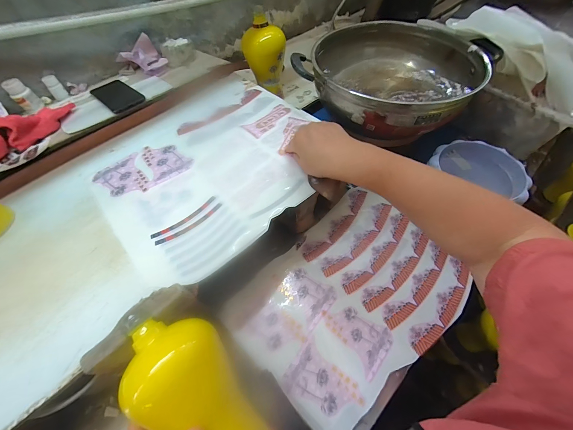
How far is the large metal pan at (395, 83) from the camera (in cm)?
53.8
